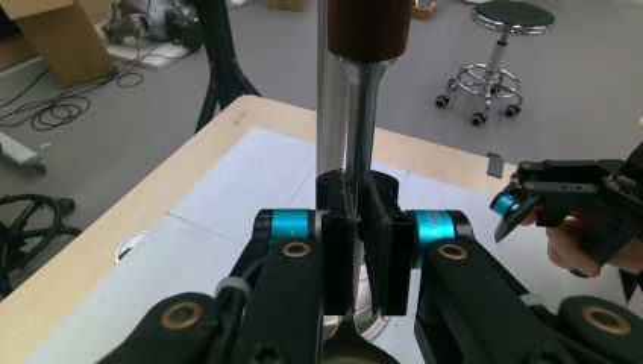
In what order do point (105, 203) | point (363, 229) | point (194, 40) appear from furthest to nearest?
point (194, 40)
point (105, 203)
point (363, 229)

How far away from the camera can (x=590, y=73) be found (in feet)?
6.344

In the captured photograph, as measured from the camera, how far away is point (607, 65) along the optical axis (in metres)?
2.003

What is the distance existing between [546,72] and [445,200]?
2.049m

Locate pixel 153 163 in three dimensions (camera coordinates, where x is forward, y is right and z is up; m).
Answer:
(1.411, -0.721, 0.082)

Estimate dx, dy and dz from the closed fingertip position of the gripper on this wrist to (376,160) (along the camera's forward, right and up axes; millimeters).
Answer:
(384, 74, 41)

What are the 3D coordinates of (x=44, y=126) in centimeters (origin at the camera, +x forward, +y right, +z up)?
(158.3, -134.2, 26.9)

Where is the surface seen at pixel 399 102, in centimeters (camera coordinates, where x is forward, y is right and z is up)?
(171.4, 40.6, 41.5)

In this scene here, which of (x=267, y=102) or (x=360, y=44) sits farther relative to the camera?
(x=267, y=102)

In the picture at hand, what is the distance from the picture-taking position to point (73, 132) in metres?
1.553

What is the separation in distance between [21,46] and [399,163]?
2.551m

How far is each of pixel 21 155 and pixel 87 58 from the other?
2.436 feet

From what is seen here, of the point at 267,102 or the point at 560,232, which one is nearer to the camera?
the point at 560,232

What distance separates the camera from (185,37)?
2035 mm

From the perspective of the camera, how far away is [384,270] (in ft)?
0.259

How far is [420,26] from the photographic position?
2394mm

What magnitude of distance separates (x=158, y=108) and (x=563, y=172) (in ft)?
5.931

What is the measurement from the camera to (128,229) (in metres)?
0.411

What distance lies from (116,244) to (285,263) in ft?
1.364

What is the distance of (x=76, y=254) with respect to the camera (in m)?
0.386

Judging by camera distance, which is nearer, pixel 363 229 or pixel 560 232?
pixel 363 229

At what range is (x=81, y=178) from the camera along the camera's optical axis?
1346mm

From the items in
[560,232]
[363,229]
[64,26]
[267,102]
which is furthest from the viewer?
[64,26]

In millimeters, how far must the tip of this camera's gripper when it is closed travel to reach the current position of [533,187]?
204

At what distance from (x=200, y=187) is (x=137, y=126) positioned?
1.392 metres

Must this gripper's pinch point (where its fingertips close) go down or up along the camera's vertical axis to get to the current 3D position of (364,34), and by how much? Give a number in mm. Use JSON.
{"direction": "up", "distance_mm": 42}

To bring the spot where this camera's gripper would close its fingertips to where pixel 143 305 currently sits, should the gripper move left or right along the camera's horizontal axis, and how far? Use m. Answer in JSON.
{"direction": "left", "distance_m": 0.187}
